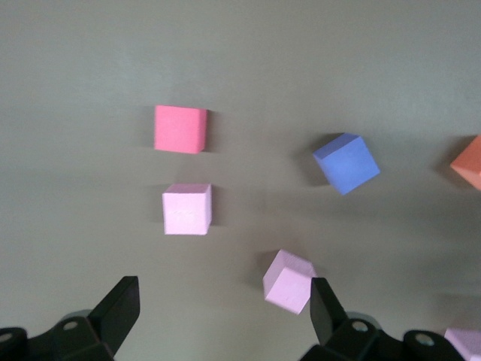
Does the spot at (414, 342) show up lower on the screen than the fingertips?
yes
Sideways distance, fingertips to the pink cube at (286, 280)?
7.6 centimetres right
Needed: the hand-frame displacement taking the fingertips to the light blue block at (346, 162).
15.1 centimetres right, then 7.1 centimetres up, then 23.8 centimetres forward
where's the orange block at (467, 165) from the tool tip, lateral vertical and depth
33.8 centimetres right, then 6.7 centimetres up, then 26.5 centimetres forward
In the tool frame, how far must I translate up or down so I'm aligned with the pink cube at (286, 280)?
10.8 centimetres down
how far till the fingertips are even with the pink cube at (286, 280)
26.8 centimetres
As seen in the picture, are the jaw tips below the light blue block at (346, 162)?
yes
